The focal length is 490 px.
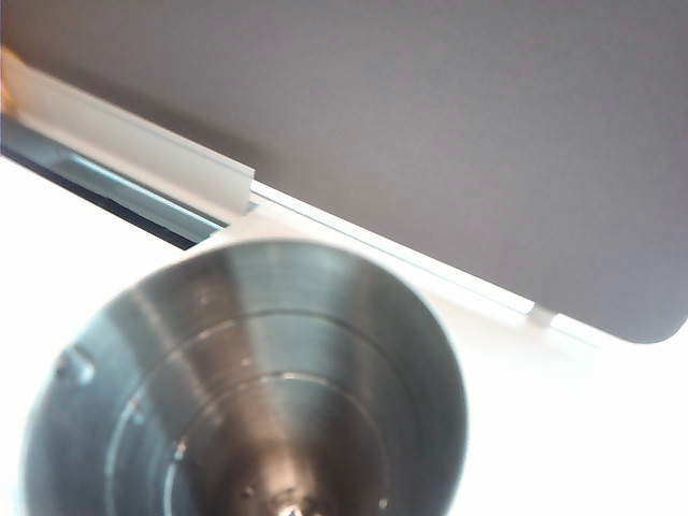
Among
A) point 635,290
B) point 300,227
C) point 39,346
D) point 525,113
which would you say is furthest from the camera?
point 300,227

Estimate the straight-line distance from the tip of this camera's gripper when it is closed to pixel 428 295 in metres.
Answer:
0.395

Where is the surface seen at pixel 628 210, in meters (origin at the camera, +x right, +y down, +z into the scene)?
(0.218, -0.036, 0.386)

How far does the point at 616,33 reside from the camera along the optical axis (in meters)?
0.333

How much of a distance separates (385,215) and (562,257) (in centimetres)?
16.9

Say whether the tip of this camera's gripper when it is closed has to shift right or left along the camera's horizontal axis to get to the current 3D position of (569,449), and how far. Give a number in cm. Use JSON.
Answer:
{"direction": "right", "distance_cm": 17.0}

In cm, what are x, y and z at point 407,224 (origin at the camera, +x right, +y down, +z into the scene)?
(5.8, -3.2, 48.7)

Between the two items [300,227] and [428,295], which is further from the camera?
[300,227]

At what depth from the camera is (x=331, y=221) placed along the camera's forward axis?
0.545 meters

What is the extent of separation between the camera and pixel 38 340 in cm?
34.2

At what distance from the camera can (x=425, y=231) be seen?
482mm

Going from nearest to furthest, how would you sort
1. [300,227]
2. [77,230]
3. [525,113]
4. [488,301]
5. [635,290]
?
1. [525,113]
2. [635,290]
3. [77,230]
4. [488,301]
5. [300,227]

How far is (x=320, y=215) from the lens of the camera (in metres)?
0.534

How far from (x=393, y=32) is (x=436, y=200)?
0.149m

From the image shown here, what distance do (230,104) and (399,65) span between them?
19.1 cm

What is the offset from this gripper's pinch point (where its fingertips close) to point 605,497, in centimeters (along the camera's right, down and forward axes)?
(18.3, 12.7, 23.8)

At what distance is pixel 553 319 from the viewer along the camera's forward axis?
1.560ft

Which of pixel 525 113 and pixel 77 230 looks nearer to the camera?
pixel 525 113

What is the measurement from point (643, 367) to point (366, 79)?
0.369 m

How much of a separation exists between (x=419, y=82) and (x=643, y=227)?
0.213m

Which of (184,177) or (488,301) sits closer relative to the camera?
(488,301)

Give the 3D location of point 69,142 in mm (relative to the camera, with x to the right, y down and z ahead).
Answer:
(-331, -134, 579)

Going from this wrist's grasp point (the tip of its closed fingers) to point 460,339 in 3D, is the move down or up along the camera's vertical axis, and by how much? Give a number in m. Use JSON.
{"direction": "down", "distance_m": 0.037}

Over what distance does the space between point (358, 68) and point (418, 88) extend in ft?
0.188

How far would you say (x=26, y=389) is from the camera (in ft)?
1.016

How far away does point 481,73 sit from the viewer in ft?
1.262

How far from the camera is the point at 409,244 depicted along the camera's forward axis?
1.638 ft
